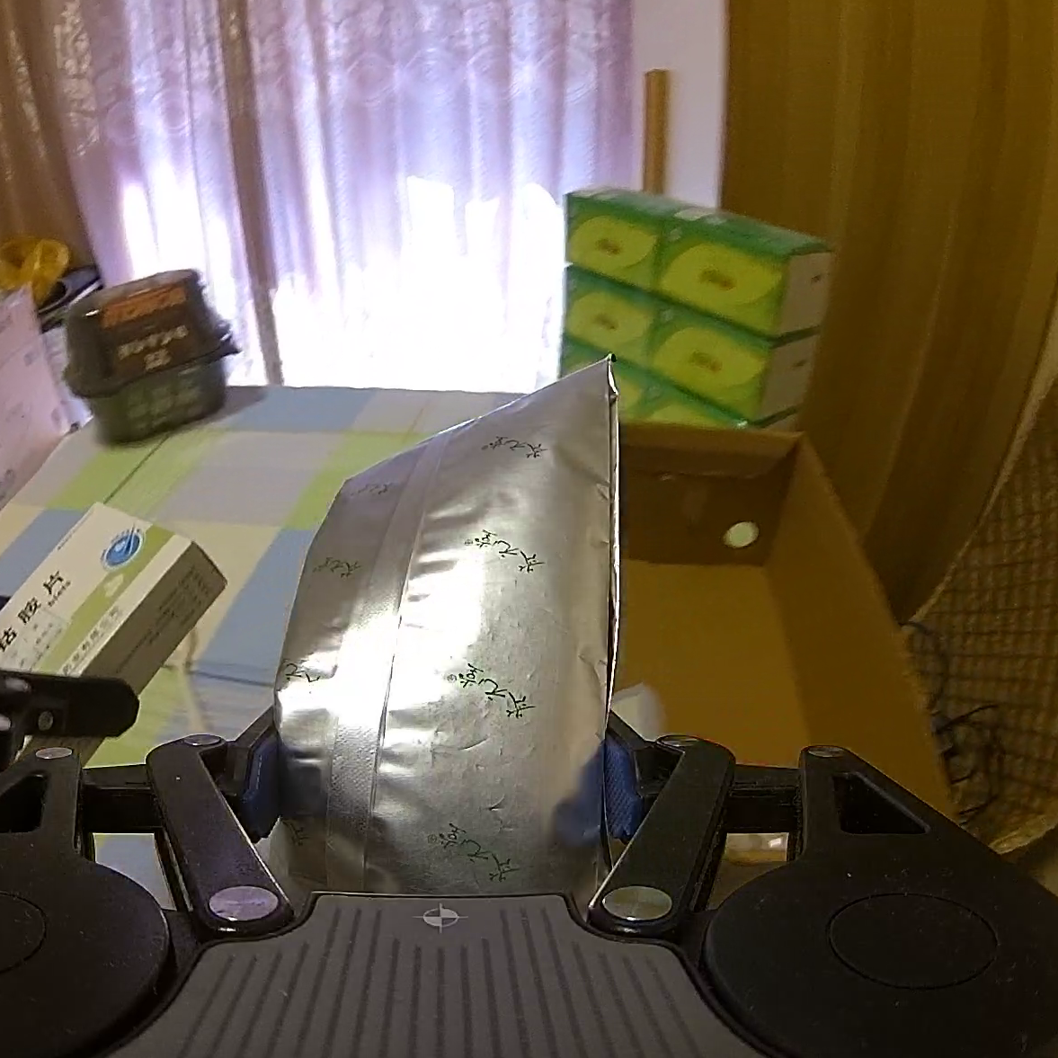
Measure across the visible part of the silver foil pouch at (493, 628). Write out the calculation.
True size ≈ 6.1 cm
Edges: (290, 620), (614, 634)
Size in pixels = √((614 − 290)² + (634 − 620)²) = 324 px
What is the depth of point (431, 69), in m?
1.216
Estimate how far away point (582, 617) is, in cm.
11.9
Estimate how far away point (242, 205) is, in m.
1.409
